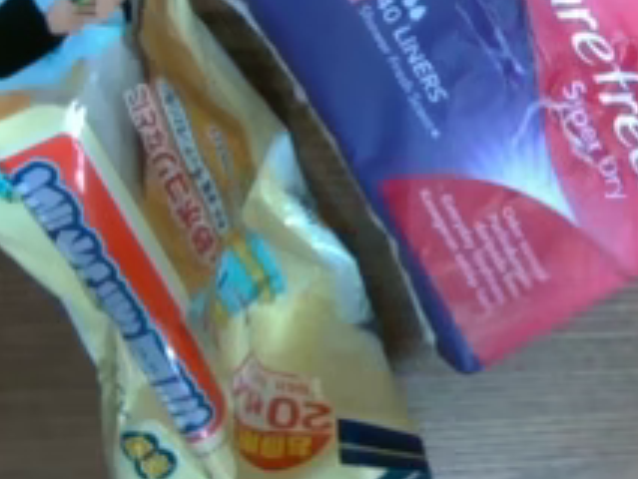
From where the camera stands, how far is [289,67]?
0.262 m

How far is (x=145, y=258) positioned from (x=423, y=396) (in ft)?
0.406

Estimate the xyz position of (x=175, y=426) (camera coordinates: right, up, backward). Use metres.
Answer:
(-0.038, -0.052, -0.285)

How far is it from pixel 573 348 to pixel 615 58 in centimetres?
11.8

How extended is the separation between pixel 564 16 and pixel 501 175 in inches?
1.74

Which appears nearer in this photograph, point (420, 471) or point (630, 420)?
point (420, 471)

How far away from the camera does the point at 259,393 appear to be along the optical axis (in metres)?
0.287

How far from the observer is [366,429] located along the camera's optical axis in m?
0.275

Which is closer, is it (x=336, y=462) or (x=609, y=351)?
(x=336, y=462)

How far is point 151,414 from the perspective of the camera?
11.23 inches

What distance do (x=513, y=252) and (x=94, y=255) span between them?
0.103 meters

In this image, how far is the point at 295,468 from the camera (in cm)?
27.7

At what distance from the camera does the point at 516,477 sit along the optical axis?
33.7cm

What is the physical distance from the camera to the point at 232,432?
274 mm

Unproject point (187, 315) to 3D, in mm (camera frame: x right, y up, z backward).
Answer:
(-31, -19, -255)

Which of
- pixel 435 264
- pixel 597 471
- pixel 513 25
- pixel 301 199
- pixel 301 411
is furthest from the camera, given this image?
pixel 597 471

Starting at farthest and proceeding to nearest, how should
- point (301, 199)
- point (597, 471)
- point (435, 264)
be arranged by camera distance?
point (597, 471) → point (301, 199) → point (435, 264)

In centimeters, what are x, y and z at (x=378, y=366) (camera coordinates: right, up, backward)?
(1.8, -3.8, -29.2)

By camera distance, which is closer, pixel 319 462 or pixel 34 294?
pixel 319 462

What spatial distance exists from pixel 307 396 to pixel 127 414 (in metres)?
0.050

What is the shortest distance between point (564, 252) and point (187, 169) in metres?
0.099

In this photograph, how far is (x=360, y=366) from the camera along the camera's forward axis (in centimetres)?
28.8

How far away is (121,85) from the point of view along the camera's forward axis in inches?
9.47
